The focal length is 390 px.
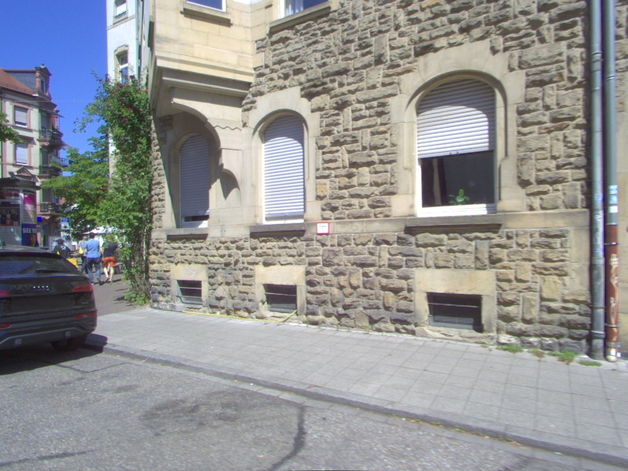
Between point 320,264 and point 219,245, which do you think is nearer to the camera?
point 320,264

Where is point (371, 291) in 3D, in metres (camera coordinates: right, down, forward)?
(0.94, 0.88, 6.27)

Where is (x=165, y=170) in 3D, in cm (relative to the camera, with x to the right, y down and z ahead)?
(-344, -144, 907)

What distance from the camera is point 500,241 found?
5.29 metres

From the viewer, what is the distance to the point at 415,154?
602cm

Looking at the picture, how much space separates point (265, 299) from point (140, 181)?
4276 mm

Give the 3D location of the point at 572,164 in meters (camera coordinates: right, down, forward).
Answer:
(3.34, -0.88, 4.89)

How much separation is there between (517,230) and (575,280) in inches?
36.1

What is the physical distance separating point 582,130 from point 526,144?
64 cm

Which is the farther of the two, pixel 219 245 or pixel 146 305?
pixel 146 305

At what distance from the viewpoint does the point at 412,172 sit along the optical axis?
19.8 feet

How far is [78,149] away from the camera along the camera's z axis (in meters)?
28.5

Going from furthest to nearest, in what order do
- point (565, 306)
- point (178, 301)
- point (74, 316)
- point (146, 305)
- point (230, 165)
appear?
point (146, 305) → point (178, 301) → point (230, 165) → point (74, 316) → point (565, 306)

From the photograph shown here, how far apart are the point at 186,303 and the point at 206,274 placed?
3.27 ft

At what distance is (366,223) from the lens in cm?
636

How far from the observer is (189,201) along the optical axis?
897 cm

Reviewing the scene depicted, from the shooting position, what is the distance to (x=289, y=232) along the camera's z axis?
7110 mm

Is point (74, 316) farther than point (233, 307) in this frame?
No

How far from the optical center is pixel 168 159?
9.06 metres

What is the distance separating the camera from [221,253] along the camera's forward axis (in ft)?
26.4

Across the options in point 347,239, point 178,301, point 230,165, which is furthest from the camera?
point 178,301

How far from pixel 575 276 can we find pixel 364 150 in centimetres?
352

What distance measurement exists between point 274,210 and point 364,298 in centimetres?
255
